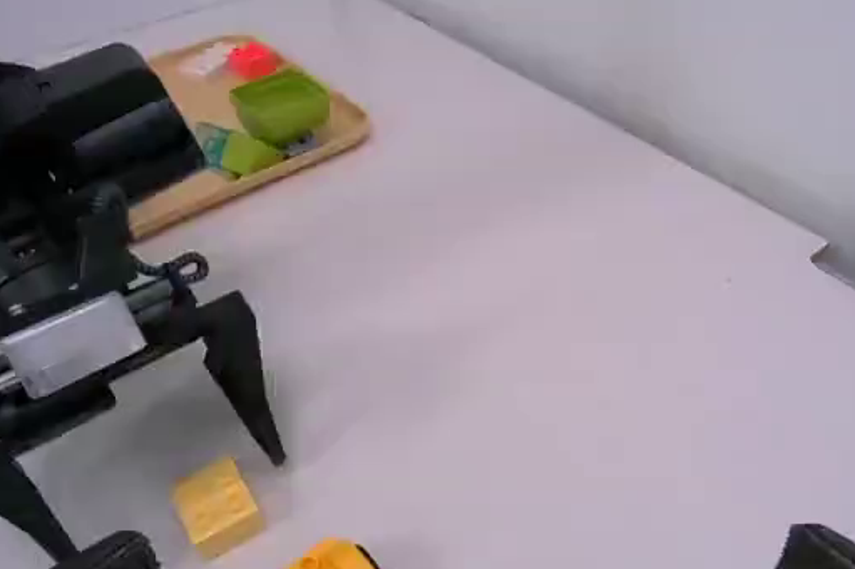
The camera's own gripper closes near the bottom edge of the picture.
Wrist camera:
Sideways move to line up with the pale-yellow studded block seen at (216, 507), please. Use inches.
4.6 in left

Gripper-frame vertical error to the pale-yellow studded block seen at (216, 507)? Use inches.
5.4 in down

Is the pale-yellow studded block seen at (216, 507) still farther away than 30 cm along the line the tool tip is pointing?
no

